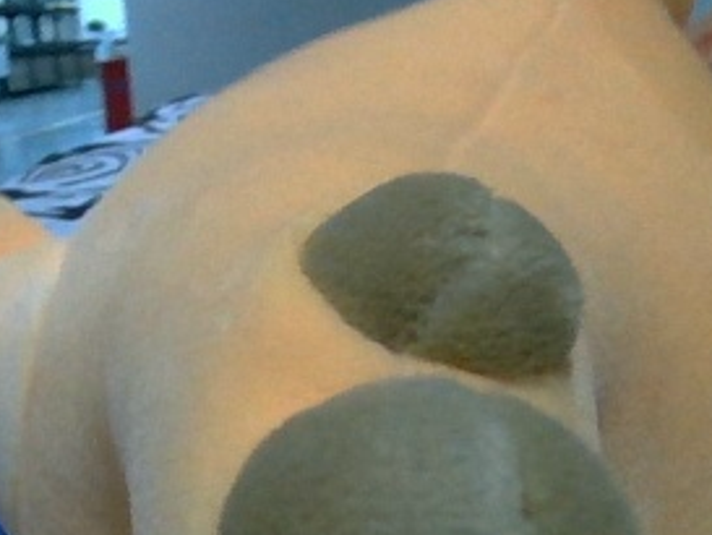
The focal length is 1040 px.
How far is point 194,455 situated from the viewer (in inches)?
2.87

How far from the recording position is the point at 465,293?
7.0cm

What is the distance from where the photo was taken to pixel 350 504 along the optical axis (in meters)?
0.060

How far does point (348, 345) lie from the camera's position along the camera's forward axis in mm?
73

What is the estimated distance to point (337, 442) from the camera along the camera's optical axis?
0.210 feet

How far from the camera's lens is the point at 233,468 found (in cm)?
7.0

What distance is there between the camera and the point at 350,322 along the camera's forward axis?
0.074 m

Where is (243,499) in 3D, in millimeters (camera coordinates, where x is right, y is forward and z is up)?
(-7, 65, -15)

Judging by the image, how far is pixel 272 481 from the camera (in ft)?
0.210

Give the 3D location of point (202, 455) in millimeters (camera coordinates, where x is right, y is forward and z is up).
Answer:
(-11, 72, -13)

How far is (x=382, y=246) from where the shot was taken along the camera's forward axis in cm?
7.4
